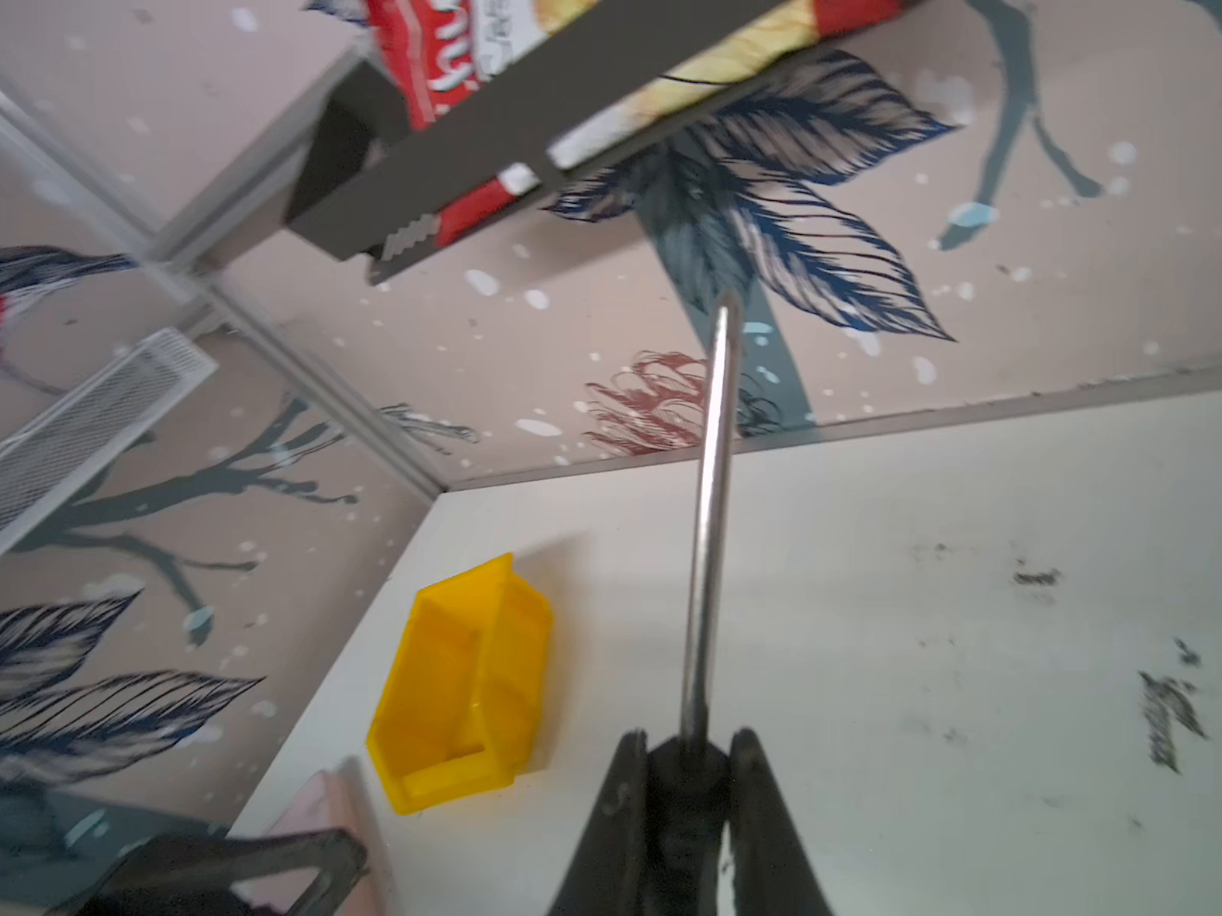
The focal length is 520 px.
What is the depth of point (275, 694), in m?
0.67
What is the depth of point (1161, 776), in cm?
26.6
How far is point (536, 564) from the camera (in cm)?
60.6
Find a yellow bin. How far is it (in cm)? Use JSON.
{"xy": [455, 722], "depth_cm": 50.7}
